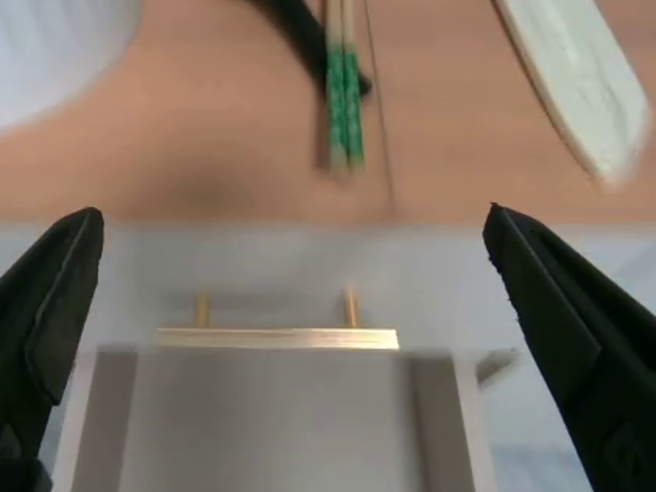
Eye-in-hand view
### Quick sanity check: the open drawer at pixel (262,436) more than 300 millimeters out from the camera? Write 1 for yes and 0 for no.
1

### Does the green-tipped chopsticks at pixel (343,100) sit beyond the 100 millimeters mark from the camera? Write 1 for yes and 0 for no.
1

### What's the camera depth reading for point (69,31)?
184 millimeters

